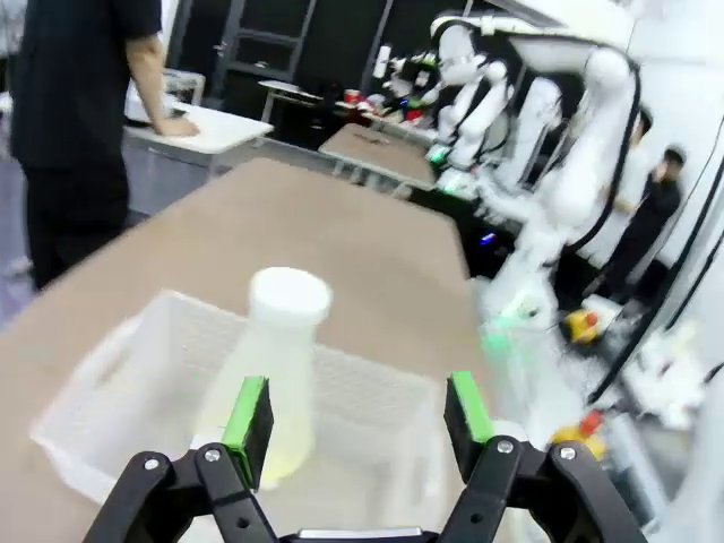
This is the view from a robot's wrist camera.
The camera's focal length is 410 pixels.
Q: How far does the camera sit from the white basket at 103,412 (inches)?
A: 11.2 inches
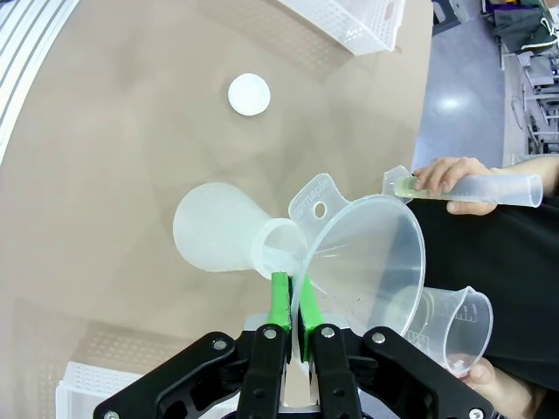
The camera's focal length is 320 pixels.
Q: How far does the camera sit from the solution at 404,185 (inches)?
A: 17.2 inches
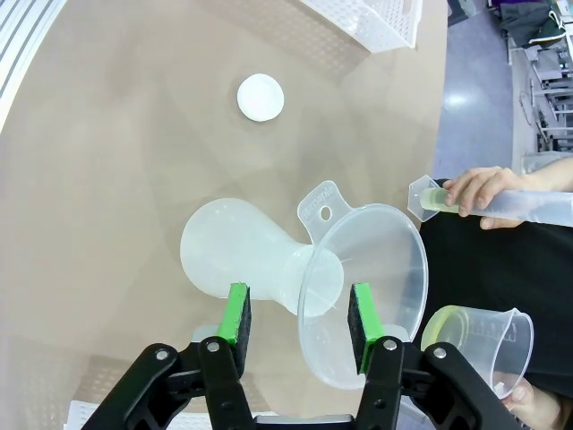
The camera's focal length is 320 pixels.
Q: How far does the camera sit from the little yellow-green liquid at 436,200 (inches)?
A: 15.5 inches
